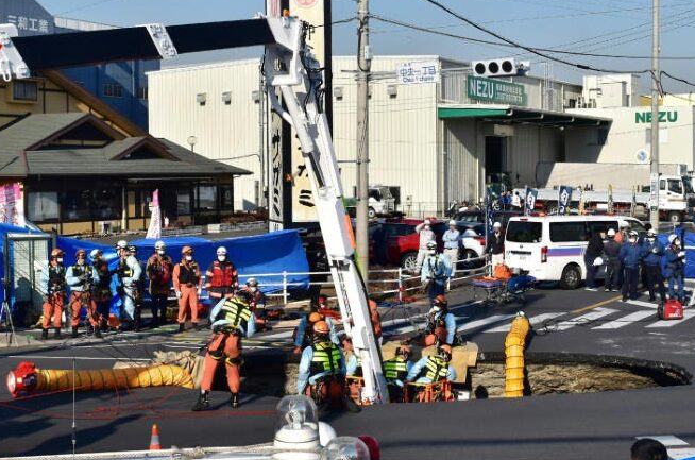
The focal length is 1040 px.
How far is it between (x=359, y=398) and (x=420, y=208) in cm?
4093

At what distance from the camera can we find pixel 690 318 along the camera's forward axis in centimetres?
2308

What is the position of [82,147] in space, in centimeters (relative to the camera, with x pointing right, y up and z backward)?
(-1011, 316, -3985)

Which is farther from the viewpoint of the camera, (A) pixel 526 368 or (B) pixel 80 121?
(B) pixel 80 121

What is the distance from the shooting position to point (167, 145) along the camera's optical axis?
45789 mm

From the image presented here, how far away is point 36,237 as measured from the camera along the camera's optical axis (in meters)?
21.5

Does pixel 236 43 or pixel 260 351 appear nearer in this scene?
pixel 236 43

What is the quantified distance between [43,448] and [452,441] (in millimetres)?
4553

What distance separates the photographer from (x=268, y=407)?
13.9m

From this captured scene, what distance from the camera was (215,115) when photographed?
61.8 metres

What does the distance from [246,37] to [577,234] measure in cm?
1638

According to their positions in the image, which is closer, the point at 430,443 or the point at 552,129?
the point at 430,443

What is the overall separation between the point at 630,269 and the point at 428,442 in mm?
14907

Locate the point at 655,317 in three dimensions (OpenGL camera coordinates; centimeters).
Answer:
(689, -195, -2326)

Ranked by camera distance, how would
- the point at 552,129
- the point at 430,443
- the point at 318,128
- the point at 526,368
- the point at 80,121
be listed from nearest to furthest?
1. the point at 430,443
2. the point at 318,128
3. the point at 526,368
4. the point at 80,121
5. the point at 552,129

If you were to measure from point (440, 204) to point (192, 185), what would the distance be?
53.5 ft

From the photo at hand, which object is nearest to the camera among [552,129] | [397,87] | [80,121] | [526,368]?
[526,368]

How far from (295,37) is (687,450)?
7293 millimetres

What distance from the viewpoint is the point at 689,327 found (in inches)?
853

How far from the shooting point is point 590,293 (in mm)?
27157

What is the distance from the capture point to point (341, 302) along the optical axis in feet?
49.1

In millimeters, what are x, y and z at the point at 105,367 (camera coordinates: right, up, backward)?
(-3915, -2220, -16954)

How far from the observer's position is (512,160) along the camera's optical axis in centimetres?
6314
